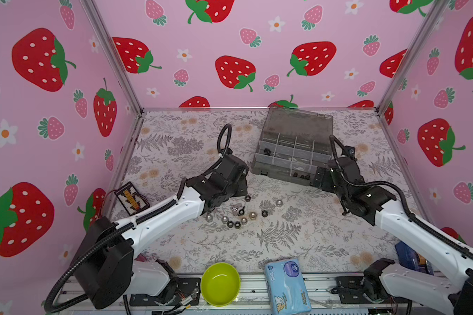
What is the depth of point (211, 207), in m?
0.596
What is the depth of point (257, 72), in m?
1.117
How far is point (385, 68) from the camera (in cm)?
110.0
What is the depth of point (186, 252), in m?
0.829
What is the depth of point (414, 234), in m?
0.495
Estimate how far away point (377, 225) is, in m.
0.569
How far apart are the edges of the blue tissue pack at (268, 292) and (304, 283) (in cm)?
10.6
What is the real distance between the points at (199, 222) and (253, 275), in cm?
24.5
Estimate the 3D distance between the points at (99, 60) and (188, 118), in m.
0.425
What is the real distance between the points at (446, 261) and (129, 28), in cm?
111.8
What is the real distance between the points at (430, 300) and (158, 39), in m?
1.116
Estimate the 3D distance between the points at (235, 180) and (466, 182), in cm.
71.7
